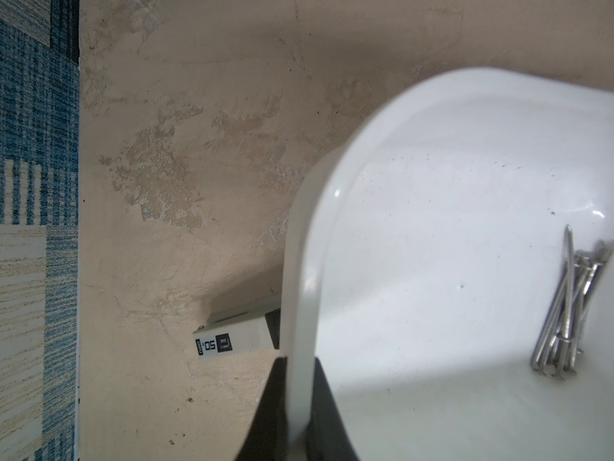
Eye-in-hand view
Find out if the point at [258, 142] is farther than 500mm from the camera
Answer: No.
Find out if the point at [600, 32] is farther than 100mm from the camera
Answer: Yes.
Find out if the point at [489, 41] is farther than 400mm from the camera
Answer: No.
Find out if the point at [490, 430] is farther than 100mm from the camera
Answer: Yes.
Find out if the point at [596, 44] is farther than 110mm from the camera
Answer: Yes.
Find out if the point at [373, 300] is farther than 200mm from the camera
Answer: No.
